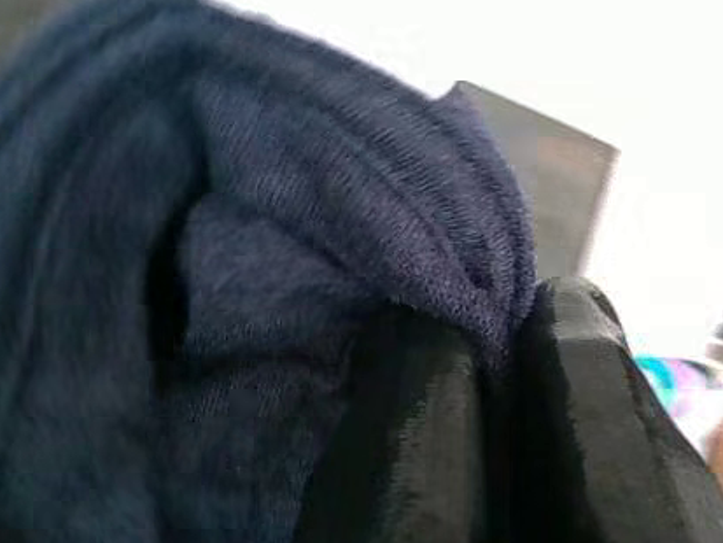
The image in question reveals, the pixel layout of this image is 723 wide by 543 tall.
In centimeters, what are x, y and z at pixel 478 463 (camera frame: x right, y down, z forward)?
(1.0, 1.7, 6.3)

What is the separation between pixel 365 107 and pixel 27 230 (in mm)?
38

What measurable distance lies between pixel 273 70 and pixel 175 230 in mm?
23

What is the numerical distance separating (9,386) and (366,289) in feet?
0.127

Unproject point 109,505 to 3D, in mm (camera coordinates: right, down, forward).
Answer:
(-26, 25, 77)

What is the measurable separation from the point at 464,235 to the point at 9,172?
0.048 m

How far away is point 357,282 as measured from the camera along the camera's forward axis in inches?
3.28

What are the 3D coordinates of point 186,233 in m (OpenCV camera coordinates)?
(-0.021, -0.005, 0.088)

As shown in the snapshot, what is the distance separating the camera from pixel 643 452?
59 millimetres

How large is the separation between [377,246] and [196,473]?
0.112 feet

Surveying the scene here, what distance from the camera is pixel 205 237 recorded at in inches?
3.39

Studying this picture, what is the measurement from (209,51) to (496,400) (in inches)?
1.93

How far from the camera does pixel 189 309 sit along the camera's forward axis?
0.088m

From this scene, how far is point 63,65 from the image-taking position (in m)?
0.077

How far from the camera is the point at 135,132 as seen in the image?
82mm

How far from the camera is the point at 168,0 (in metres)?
0.079

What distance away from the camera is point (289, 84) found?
0.257ft

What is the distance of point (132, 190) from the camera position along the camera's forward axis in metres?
0.084
